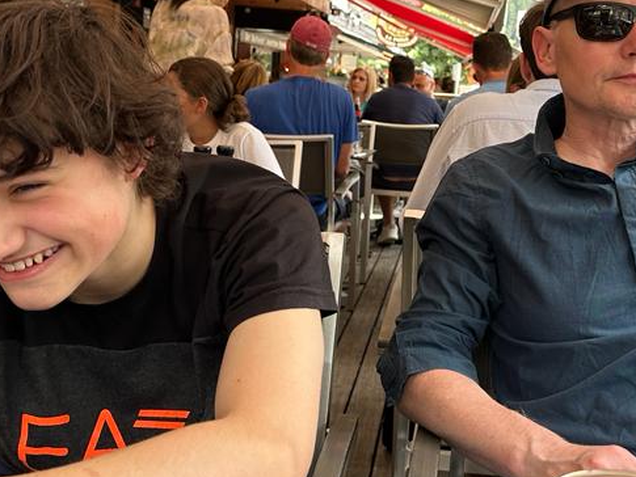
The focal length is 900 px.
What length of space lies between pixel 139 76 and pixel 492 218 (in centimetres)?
74

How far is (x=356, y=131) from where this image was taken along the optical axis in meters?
5.74

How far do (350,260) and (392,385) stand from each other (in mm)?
4198

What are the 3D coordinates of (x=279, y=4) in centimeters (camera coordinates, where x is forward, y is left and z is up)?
(1542, 66, 406)

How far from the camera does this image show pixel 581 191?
1.70m

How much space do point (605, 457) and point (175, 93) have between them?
0.88 meters

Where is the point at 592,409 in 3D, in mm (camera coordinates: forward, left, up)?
(1590, -488, -303)

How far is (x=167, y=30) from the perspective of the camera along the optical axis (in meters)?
4.73

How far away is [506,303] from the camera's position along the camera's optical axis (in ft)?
5.65

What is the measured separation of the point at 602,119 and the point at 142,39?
3.03ft

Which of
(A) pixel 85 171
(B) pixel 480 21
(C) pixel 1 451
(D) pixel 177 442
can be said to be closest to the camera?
(D) pixel 177 442

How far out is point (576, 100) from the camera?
1.80 metres

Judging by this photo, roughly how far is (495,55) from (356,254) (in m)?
1.98

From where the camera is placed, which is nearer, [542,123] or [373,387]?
[542,123]

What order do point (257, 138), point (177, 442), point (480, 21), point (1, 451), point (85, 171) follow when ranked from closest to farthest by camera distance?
point (177, 442) < point (85, 171) < point (1, 451) < point (257, 138) < point (480, 21)

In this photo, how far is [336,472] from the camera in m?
1.44

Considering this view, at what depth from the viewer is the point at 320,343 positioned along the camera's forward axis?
1.22 meters

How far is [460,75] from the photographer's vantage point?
1588 inches

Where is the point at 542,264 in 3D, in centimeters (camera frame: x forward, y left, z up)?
(167, -42, -5)

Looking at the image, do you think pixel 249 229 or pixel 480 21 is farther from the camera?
pixel 480 21

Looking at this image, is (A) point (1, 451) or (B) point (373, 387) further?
(B) point (373, 387)

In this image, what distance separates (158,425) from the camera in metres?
1.39

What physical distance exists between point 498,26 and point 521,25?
1343 cm
